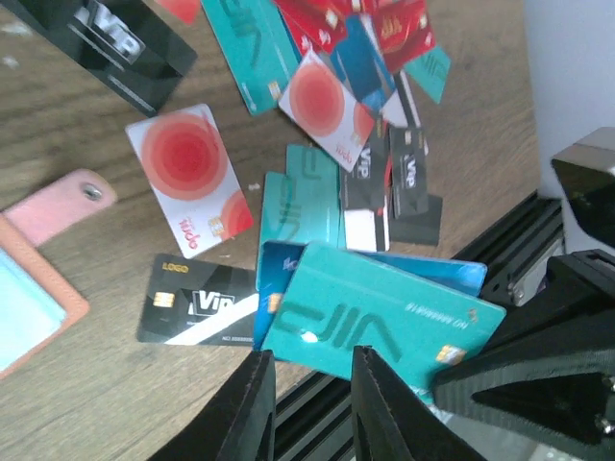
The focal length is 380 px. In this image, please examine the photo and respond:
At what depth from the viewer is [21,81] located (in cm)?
18.3

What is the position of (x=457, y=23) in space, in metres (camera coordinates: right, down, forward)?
(0.161, -0.231, 0.408)

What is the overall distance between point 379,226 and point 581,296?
0.649ft

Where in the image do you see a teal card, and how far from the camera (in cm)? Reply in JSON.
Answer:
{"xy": [385, 322], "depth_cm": 15.3}

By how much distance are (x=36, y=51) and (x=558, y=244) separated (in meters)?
0.706

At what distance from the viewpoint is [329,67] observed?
296 millimetres

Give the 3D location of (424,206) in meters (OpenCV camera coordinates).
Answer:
(0.116, -0.029, 0.388)

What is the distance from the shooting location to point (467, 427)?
1.492 ft

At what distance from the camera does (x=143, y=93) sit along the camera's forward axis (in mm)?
217

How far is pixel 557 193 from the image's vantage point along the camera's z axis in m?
0.607

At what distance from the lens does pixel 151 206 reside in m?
0.223

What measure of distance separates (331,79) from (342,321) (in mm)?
215

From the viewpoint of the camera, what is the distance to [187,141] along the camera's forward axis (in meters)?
0.234

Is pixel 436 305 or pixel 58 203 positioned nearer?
pixel 436 305

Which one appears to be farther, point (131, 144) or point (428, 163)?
point (428, 163)

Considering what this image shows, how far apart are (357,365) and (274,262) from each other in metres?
0.070

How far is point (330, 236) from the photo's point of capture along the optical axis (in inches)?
12.21

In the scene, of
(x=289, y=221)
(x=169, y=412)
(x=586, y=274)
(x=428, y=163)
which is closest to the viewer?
(x=586, y=274)
